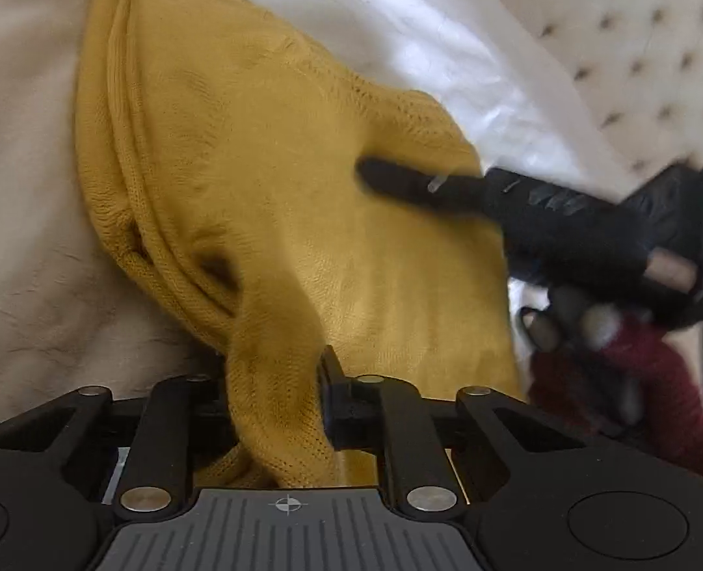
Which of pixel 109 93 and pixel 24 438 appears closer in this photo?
pixel 24 438

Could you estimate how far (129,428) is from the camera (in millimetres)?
85

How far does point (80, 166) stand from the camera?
0.119 meters

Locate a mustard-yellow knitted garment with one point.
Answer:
(267, 150)

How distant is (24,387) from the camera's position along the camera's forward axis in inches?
3.40

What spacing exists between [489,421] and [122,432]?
2.78 inches

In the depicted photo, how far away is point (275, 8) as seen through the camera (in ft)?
0.810

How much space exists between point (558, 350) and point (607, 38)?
1.269 m

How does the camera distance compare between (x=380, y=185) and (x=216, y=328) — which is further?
(x=380, y=185)

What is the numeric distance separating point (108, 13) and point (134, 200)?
0.298ft

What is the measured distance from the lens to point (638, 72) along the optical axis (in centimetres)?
108.8

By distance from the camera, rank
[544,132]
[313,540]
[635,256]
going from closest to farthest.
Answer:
[313,540]
[635,256]
[544,132]

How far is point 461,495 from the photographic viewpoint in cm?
6.6

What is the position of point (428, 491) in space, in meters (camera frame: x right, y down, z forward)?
(0.012, 0.030, 0.067)

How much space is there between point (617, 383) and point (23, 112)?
0.822 feet

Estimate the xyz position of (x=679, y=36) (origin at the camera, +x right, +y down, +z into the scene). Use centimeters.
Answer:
(94.3, -65.1, 98.3)

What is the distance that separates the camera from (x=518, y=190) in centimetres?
18.1

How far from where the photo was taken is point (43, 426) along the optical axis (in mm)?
74
